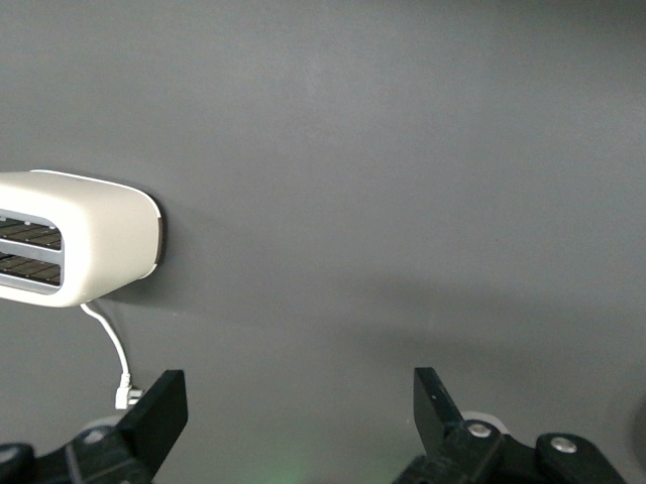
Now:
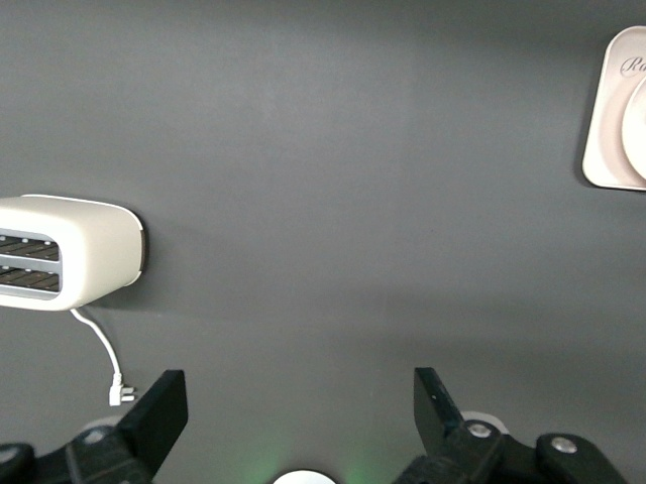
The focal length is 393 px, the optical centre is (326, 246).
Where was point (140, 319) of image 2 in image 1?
[154, 316]
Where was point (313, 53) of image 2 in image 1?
[371, 19]
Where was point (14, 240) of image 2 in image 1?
[16, 222]
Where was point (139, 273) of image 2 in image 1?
[155, 266]
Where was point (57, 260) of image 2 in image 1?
[58, 249]
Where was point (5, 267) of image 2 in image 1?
[4, 253]
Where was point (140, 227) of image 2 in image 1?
[158, 214]
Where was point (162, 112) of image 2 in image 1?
[189, 82]
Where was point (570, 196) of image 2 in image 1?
out of view
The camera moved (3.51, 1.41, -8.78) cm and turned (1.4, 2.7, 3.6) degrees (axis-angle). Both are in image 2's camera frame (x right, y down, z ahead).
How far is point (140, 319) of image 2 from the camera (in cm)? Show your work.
Match in image 1: (154, 316)
Lens distortion: small
Without the rotation = (154, 316) rotated by (-1.4, -2.7, -3.6) degrees = (136, 339)
Disparity in y = 339 − 319 = 20 px
Pixels from centre = 339 − 246 = 93 px
Depth = (focal length × move down − pixels from centre × move ahead) / disparity = (393 × 1.41 − 93 × (-8.78)) / 20 = (554.13 − (-816.54)) / 20 = 1370.67 / 20 = 68.5 cm
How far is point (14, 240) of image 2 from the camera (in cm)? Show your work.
Match in image 1: (16, 222)
Lens distortion: small
Without the rotation = (16, 222) rotated by (-1.4, -2.7, -3.6) degrees = (-16, 252)
Disparity in x = -16 − 14 = -30 px
Pixels from centre = -16 − 326 = -342 px
Depth = (focal length × move right − pixels from centre × move ahead) / disparity = (393 × 3.51 − (-342) × (-8.78)) / (-30) = (1379.43 − 3002.76) / (-30) = -1623.33 / (-30) = 54.1 cm
